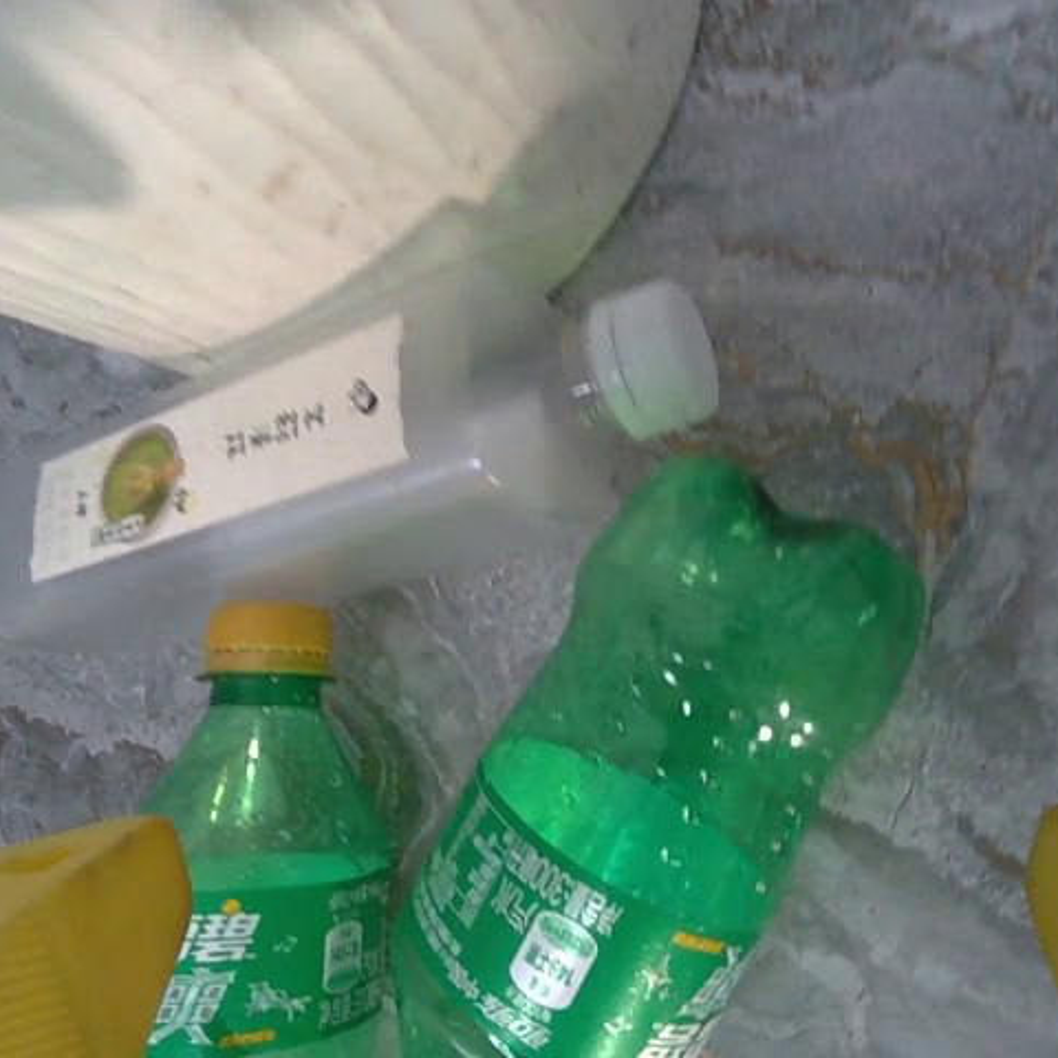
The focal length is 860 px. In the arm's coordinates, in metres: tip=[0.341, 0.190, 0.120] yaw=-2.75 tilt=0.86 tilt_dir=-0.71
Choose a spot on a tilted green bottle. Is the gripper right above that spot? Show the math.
Tilted green bottle: pixel (664, 752)
Spot straight below the gripper: (768, 833)
Gap right in the image ≈ -0.013 m
Gap up in the image ≈ 0.013 m
Image right, in the arm's axes = (cos(yaw), sin(yaw)) = (cos(-2.75), sin(-2.75)) = (-0.924, -0.382)
Image up, in the arm's axes = (-sin(yaw), cos(yaw)) = (0.382, -0.924)
Move = gap right × image right + gap up × image up = -0.013 × (-0.924, -0.382) + 0.013 × (0.382, -0.924) = (0.017, -0.007) m
New position = tip + move = (0.341, 0.190) + (0.017, -0.007) = (0.358, 0.183) m
Distance to move = √(0.017² + (-0.007)²) = 0.018 m
Lined up (within 0.02 m)? 0.018 < 0.02, so yes
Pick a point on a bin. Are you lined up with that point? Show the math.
Bin: pixel (292, 155)
Spot straight below the gripper: (768, 833)
Gap right in the image ≈ -0.065 m
Gap up in the image ≈ 0.122 m
Image right, in the arm's axes = (cos(yaw), sin(yaw)) = (cos(-2.75), sin(-2.75)) = (-0.924, -0.382)
Image up, in the arm's axes = (-sin(yaw), cos(yaw)) = (0.382, -0.924)
Move = gap right × image right + gap up × image up = -0.065 × (-0.924, -0.382) + 0.122 × (0.382, -0.924) = (0.107, -0.088) m
New position = tip + move = (0.341, 0.190) + (0.107, -0.088) = (0.448, 0.102) m
Distance to move = √(0.107² + (-0.088)²) = 0.139 m
Lined up (within 0.02 m)? 0.139 ≥ 0.02, so no
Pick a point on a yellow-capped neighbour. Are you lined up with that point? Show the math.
Yellow-capped neighbour: pixel (278, 884)
Spot straight below the gripper: (768, 833)
Gap right in the image ≈ -0.104 m
Gap up in the image ≈ -0.010 m
Image right, in the arm's axes = (cos(yaw), sin(yaw)) = (cos(-2.75), sin(-2.75)) = (-0.924, -0.382)
Image up, in the arm's axes = (-sin(yaw), cos(yaw)) = (0.382, -0.924)
Move = gap right × image right + gap up × image up = -0.104 × (-0.924, -0.382) + (-0.010) × (0.382, -0.924) = (0.092, 0.049) m
New position = tip + move = (0.341, 0.190) + (0.092, 0.049) = (0.433, 0.239) m
Distance to move = √(0.092² + 0.049²) = 0.104 m
Lined up (within 0.02 m)? 0.104 ≥ 0.02, so no
